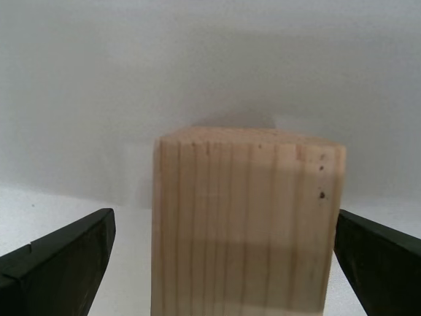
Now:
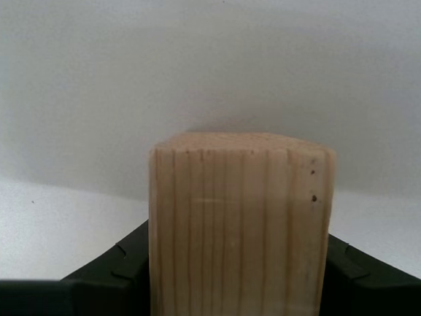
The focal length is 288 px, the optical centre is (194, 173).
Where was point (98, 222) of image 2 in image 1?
hidden
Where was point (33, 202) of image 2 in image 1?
[33, 205]
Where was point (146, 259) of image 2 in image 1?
on the gripper
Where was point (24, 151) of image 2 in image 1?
[21, 155]
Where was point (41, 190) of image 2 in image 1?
[40, 193]
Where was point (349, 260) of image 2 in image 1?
on the gripper
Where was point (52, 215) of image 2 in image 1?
[52, 218]
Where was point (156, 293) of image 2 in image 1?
moved
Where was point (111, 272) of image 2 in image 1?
on the gripper
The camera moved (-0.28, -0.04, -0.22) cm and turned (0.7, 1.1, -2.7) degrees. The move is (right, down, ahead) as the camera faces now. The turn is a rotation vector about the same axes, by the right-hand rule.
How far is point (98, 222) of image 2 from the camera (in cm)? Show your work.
In image 1: hidden, so can't triangulate
Estimated depth: about 12.9 cm
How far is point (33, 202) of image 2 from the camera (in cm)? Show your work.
In image 1: (33, 205)
Lens distortion: small
Corrected for the turn = (33, 205) rotated by (-0.7, -1.1, 2.7) degrees = (24, 201)
Parallax in x = 24 - 33 = -9 px, too small to triangulate
Estimated depth: about 13.1 cm
